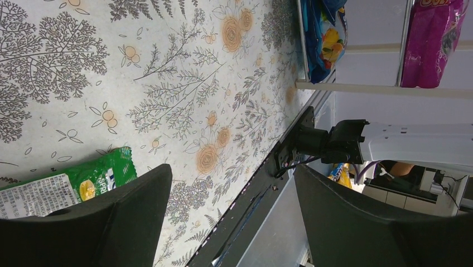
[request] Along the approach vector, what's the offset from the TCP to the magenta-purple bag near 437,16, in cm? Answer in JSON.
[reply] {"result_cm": 25.1}
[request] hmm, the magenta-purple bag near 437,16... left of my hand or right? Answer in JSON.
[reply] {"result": "right"}
